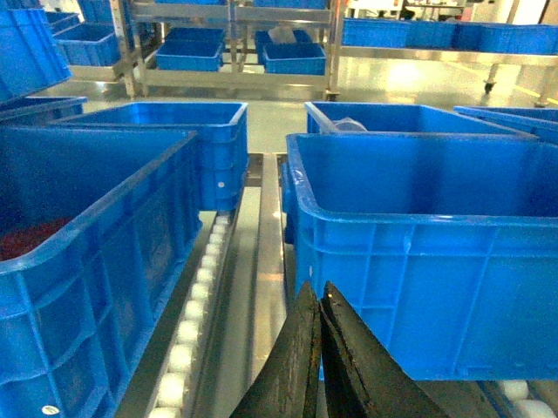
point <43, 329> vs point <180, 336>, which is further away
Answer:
Point <180, 336>.
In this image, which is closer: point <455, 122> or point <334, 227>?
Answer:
Point <334, 227>.
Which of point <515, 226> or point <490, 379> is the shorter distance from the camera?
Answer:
Point <515, 226>.
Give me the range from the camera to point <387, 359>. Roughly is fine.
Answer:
72 mm.
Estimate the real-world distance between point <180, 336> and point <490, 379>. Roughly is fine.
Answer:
310 mm.
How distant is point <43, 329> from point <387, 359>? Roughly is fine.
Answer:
219 mm.
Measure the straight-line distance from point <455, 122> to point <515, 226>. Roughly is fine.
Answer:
654 mm.
